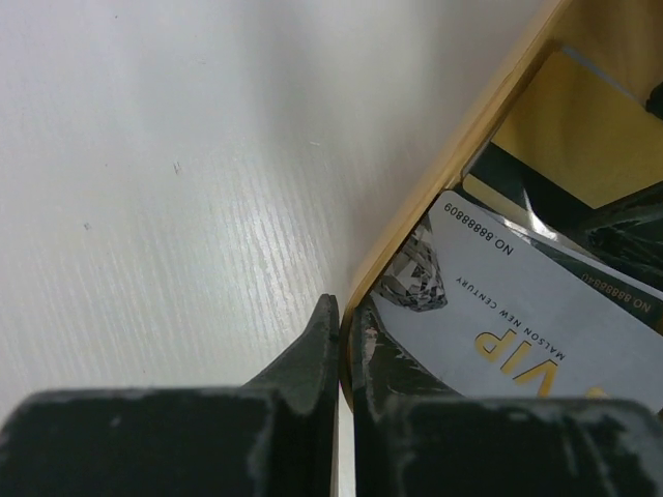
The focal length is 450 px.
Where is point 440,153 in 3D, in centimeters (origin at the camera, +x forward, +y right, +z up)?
(15.6, 3.9, 3.3)

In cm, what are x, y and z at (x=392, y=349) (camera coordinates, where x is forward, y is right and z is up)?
(9.6, 1.3, -2.2)

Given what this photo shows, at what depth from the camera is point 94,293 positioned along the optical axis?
181 millimetres

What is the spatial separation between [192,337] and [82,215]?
0.205 feet

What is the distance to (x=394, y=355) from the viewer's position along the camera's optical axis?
93 mm

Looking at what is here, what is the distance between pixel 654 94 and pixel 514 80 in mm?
44

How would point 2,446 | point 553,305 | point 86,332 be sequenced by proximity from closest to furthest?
point 2,446 < point 553,305 < point 86,332

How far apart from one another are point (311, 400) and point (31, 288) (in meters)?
0.164

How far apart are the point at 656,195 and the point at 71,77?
18.9cm

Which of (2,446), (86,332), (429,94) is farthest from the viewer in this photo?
(86,332)

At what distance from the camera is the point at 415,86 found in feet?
0.510

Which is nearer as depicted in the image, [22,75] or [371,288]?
[371,288]

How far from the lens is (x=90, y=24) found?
0.533 ft

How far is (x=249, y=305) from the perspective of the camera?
176 mm

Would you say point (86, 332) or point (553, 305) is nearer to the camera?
point (553, 305)

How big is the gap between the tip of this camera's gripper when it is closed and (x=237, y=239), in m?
0.052

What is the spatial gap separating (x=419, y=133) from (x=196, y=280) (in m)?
0.101

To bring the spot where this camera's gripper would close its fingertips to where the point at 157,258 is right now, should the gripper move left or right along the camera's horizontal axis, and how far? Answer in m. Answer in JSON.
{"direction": "left", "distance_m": 0.073}

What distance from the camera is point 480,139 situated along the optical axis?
0.467 ft

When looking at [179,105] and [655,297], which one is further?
[179,105]

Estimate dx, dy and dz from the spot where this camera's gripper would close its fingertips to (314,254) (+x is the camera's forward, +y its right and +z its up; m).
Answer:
(0.021, -0.012, 0.017)

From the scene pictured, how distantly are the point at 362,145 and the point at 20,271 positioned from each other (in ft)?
0.472

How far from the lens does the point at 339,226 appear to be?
0.167 m

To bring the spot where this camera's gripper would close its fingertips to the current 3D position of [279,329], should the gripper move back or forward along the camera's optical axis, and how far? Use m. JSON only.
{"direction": "forward", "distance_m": 0.028}

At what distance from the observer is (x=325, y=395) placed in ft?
0.246

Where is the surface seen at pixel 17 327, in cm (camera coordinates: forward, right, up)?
(18.7, -12.8, -3.2)

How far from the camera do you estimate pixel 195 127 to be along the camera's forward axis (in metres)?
0.166
